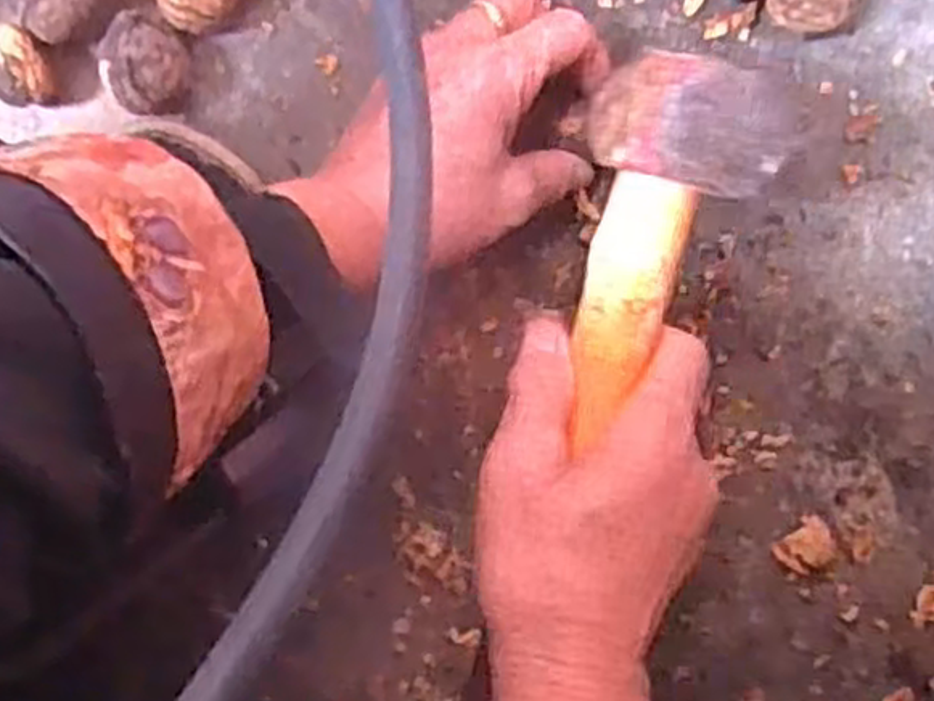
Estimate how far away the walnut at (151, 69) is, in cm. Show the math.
Edge pixels: (145, 9), (145, 116)
Physical size ≈ 3.9 cm
Size in pixels = 116 - 9 = 107 px
Focal length ≈ 1160 px
Distance from the camera = focal length · physical size / size in pixels = 1160 · 3.9 / 107 = 42.3 cm
